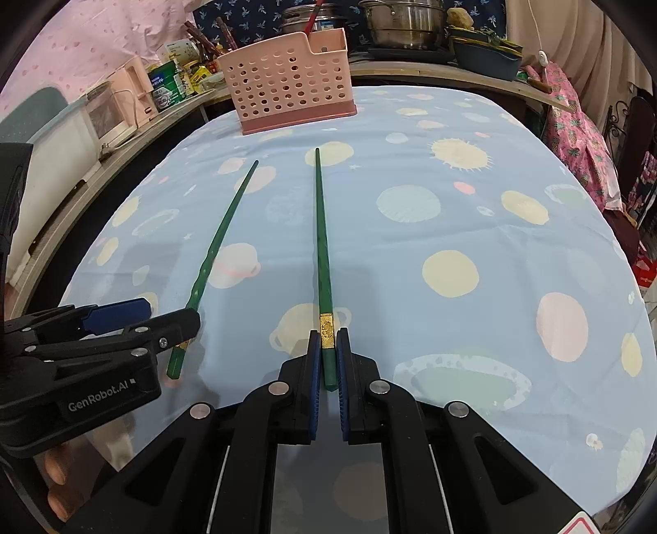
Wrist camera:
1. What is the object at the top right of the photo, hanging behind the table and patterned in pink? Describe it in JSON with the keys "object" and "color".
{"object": "patterned fabric", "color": "pink"}
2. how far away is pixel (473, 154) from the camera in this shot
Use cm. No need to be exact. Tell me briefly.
The camera is 21 cm from pixel (473, 154).
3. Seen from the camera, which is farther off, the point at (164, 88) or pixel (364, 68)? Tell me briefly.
The point at (164, 88) lies farther out.
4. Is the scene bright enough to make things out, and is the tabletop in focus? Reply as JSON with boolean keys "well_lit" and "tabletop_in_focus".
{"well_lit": true, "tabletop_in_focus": true}
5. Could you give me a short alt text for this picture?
Black gripper at a green chopstick on a blue spotted tablecloth
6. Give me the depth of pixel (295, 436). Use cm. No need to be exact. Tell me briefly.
6 cm, roughly.
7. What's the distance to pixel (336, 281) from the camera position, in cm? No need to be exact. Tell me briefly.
The depth is 15 cm.
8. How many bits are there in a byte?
Eight bits
